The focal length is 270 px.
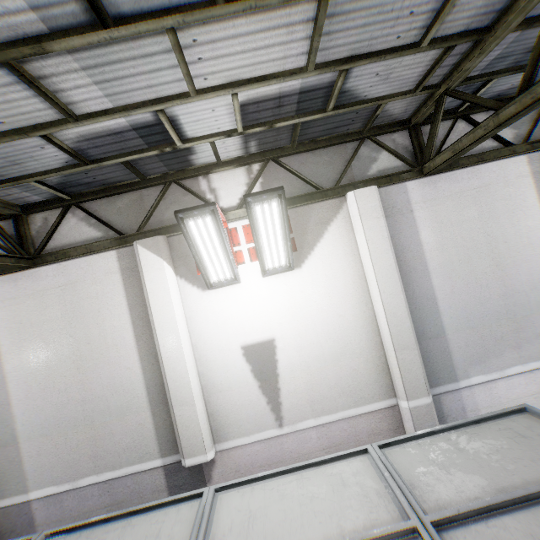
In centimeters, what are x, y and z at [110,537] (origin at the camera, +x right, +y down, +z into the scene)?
(-170, 287, 289)

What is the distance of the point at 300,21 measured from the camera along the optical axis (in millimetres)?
2670

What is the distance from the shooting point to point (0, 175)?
3957 mm

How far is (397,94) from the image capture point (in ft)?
14.0

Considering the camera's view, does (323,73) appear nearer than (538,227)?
Yes

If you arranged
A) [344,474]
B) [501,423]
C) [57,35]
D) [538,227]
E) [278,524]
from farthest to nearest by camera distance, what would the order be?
[538,227] > [501,423] > [344,474] > [278,524] > [57,35]

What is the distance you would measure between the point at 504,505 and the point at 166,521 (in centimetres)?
323

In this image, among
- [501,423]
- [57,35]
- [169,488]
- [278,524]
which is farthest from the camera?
[169,488]

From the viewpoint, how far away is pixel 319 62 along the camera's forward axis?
10.7 feet

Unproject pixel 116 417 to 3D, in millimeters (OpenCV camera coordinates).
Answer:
(-2754, 2648, 4855)

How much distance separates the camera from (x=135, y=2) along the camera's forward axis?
217 cm

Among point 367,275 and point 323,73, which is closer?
point 323,73

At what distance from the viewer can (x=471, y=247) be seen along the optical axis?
514 cm

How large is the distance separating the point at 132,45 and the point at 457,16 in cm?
355

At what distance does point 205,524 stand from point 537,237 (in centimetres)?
703

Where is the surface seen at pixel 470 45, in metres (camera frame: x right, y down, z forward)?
(2.68, -2.99, 3.61)

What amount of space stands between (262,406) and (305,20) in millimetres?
5456

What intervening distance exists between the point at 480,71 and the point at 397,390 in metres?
5.40

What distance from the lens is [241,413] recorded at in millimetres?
4906

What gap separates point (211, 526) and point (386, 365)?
366cm

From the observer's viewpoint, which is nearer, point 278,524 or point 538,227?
point 278,524

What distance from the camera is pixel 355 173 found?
17.1ft

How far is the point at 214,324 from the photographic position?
4.97m
